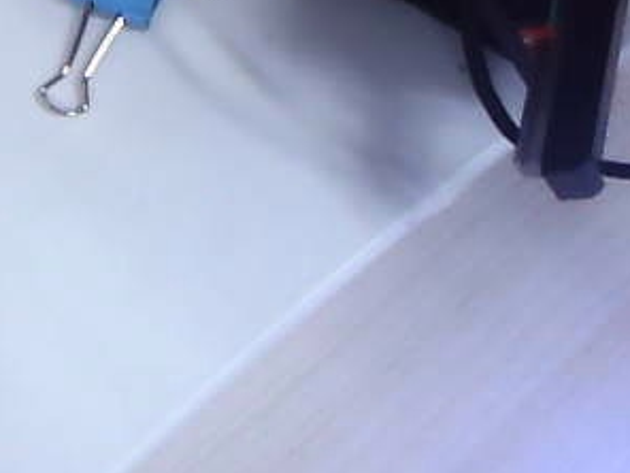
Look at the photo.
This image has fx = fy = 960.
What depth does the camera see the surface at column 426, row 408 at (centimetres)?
30.9
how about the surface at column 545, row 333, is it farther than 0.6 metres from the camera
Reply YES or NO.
NO
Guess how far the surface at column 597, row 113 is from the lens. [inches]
8.6
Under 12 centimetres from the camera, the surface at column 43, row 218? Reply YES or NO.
NO
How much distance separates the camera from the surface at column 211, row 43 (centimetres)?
27.3
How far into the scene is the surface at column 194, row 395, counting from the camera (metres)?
0.247
